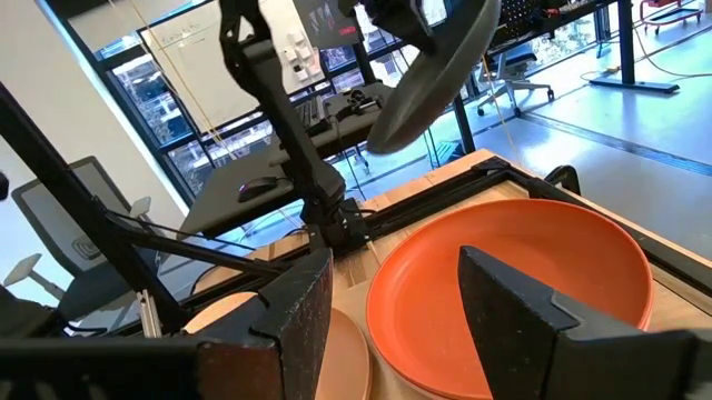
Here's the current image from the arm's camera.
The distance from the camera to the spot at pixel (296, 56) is 293.3 centimeters.
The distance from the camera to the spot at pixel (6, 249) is 227.4 centimeters.
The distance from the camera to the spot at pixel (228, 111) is 298.2 centimeters.
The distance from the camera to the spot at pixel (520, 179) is 69.6 centimeters.
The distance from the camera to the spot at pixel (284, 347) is 6.1 centimeters.
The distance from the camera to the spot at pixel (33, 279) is 198.9 centimeters.
